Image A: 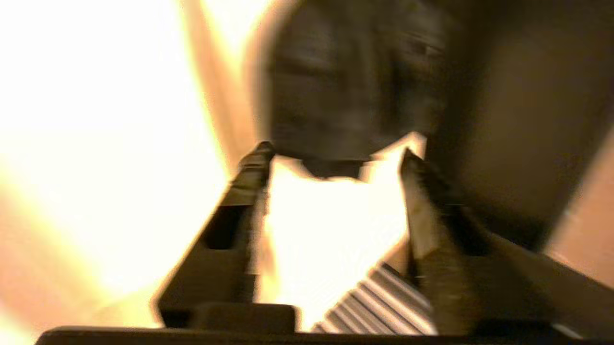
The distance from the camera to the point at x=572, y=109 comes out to 0.367 m.
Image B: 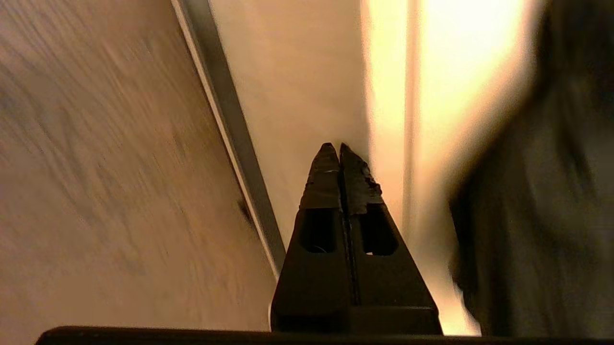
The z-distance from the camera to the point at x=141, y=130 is 0.446 m.
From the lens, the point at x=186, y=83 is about 0.452 m away.
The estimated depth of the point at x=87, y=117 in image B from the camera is 0.404 m.
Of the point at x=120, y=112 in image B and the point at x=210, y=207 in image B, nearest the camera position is the point at x=120, y=112 in image B.
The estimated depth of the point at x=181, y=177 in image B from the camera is 0.509 m.
